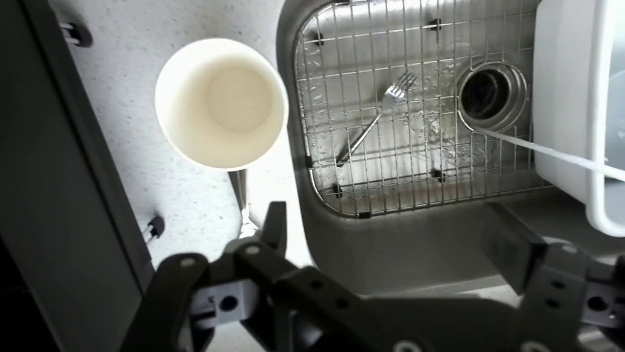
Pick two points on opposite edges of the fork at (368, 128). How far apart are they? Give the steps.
Physical size ≈ 18.9 cm
Opposite edges: (341, 166), (411, 72)
Size in the image = √((411 − 341)² + (166 − 72)²) = 117 px
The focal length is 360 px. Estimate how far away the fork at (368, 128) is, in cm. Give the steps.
Depth = focal length × physical size / size in the image = 360 × 18.9 / 117 = 58.2 cm
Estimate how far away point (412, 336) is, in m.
0.073
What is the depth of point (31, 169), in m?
0.216
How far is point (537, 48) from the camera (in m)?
0.567
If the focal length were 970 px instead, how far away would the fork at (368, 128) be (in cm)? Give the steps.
Depth = focal length × physical size / size in the image = 970 × 18.9 / 117 = 156.7 cm
